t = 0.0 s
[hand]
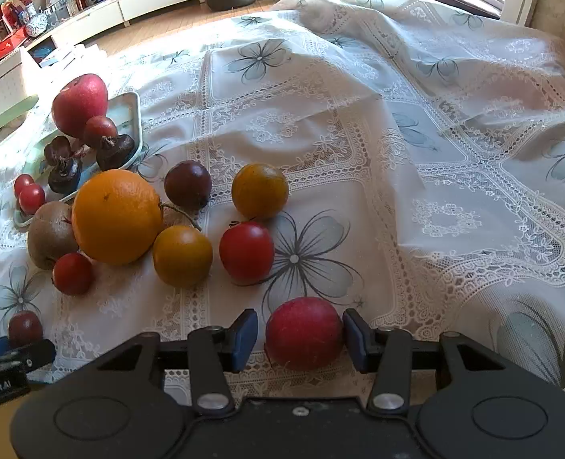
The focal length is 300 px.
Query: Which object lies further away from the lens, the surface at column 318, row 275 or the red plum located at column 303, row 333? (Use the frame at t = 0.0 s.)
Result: the surface at column 318, row 275
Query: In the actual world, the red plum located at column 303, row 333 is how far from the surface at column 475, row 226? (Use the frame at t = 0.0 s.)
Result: 111 mm
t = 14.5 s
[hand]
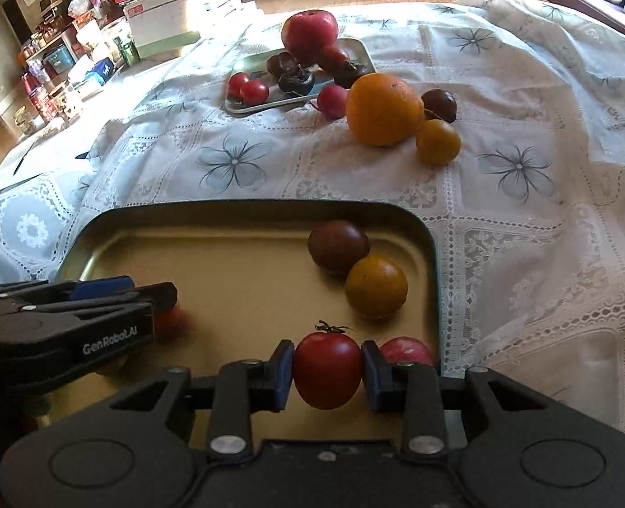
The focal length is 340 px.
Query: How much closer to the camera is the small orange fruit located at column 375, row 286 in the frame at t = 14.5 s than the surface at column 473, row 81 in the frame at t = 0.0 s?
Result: 59 mm
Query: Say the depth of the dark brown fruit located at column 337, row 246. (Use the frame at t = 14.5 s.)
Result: 214 mm
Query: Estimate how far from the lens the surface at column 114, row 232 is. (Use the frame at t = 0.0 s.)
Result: 171 mm
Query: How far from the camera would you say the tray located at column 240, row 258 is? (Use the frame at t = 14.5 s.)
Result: 254 mm
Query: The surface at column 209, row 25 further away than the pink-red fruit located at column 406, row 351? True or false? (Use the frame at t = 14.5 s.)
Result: true
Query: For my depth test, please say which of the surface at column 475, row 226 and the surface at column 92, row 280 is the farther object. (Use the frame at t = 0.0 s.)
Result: the surface at column 92, row 280
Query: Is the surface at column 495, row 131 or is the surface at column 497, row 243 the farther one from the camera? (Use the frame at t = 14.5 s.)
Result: the surface at column 495, row 131
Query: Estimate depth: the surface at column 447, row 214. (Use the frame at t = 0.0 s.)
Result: 156 mm
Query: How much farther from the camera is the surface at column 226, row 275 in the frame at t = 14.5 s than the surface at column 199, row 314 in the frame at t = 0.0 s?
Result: 76 mm
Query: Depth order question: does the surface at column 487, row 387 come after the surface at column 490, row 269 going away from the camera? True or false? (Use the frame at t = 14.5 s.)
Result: false
